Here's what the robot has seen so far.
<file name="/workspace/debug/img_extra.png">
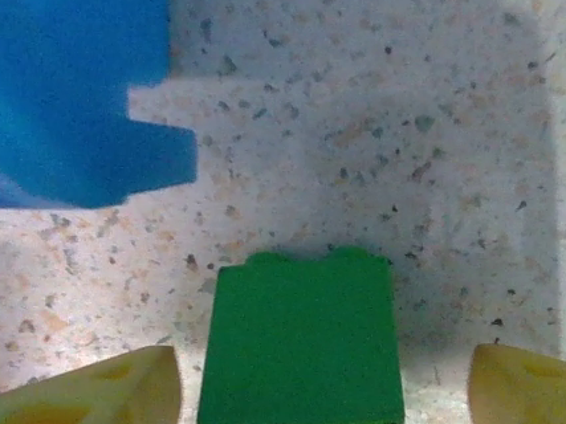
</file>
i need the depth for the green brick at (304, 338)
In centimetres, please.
roughly 8.7 centimeters
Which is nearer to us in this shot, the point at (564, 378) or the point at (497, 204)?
the point at (564, 378)
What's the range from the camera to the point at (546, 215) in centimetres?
roughly 10.0 centimeters
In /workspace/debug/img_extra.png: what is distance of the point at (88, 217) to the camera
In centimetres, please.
roughly 11.4 centimeters
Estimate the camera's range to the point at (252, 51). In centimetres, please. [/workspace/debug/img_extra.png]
roughly 10.4 centimeters
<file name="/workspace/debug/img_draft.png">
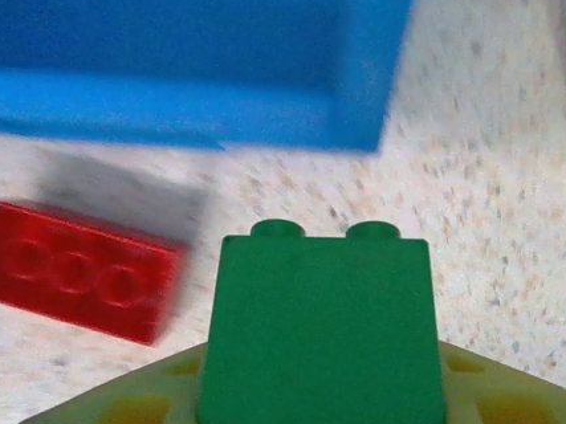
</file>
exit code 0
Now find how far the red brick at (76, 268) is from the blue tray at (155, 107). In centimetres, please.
roughly 6.8 centimeters
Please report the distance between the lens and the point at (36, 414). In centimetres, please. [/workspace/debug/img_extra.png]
roughly 7.5 centimeters
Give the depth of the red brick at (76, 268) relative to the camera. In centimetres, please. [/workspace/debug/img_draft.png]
roughly 17.2 centimeters
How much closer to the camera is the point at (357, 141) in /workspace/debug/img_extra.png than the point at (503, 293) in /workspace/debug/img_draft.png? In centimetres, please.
8.0 centimeters
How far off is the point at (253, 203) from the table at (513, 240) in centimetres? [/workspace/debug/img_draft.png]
roughly 9.4 centimeters
